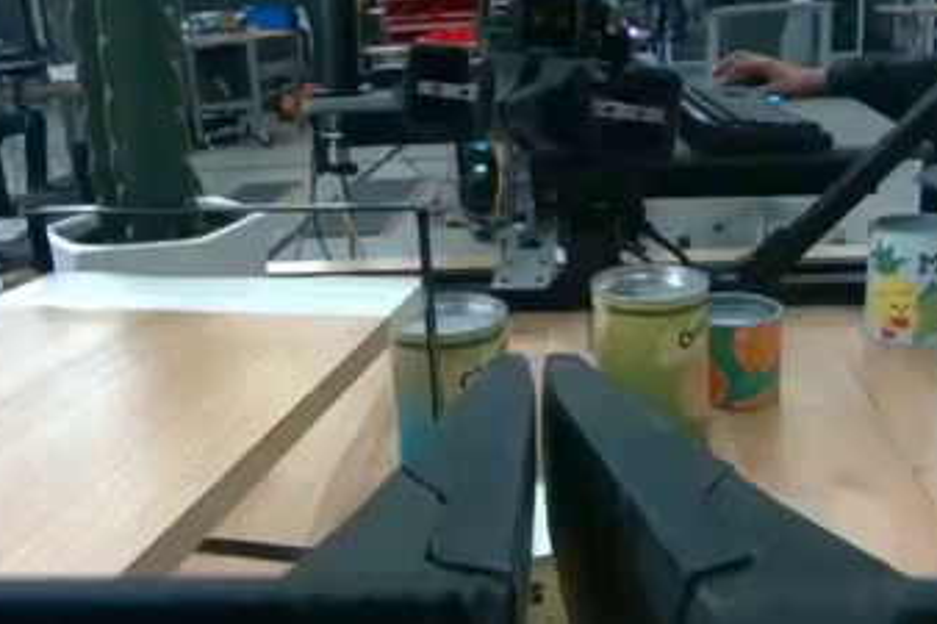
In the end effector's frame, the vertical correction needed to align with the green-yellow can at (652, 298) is 14.6 cm down.
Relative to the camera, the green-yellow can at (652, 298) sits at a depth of 49.6 cm.
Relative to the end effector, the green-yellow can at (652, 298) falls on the right.
